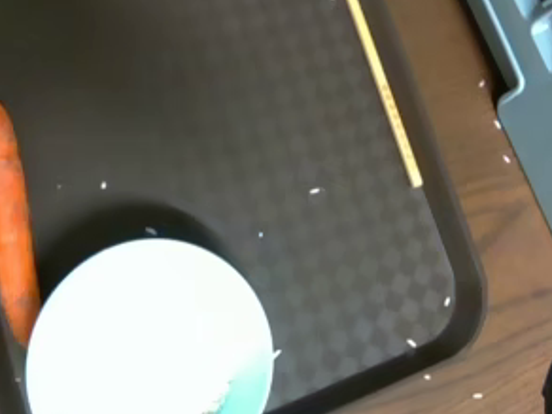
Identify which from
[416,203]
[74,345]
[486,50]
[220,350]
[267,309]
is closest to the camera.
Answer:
[74,345]

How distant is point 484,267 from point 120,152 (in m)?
0.255

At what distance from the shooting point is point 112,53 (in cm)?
36.7

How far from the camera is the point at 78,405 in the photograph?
0.316 m

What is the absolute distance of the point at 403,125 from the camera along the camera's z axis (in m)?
0.420

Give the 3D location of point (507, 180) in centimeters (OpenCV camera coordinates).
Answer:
(16.6, -1.9, 44.4)

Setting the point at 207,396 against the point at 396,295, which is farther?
the point at 396,295

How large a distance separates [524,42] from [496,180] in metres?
0.097

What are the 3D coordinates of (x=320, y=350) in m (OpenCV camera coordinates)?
(0.026, 0.086, 0.378)

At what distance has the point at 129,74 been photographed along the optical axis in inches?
14.50

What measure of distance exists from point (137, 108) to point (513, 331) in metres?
0.290

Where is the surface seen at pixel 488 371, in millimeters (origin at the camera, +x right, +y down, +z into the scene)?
(140, 108, 415)

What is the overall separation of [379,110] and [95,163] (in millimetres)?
190

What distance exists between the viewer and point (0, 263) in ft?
1.028

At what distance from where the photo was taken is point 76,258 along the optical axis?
0.343 m

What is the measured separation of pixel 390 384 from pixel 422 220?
108 millimetres

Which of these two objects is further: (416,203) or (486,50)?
(486,50)

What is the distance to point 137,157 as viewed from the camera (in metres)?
0.362

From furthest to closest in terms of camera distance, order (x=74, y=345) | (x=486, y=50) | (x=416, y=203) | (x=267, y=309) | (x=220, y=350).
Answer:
(x=486, y=50)
(x=416, y=203)
(x=267, y=309)
(x=220, y=350)
(x=74, y=345)

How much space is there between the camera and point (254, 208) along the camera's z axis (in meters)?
0.379

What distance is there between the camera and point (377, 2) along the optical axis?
1.411ft

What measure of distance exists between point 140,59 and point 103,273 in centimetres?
14.0

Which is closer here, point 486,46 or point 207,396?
point 207,396
